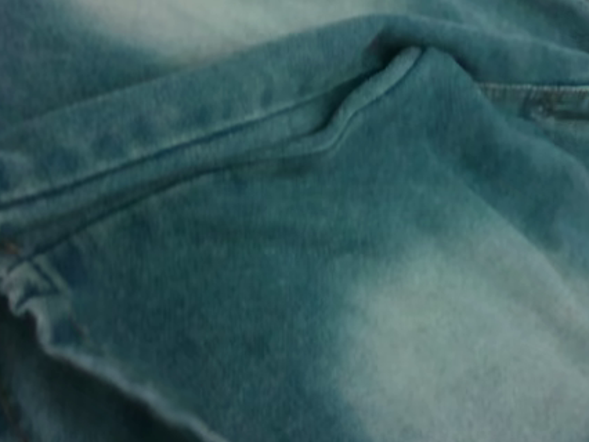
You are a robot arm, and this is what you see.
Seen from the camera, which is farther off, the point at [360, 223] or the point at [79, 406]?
point at [360, 223]
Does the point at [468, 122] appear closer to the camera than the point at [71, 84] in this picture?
No.
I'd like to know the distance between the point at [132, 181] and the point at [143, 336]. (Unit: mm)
43
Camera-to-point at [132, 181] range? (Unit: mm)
235
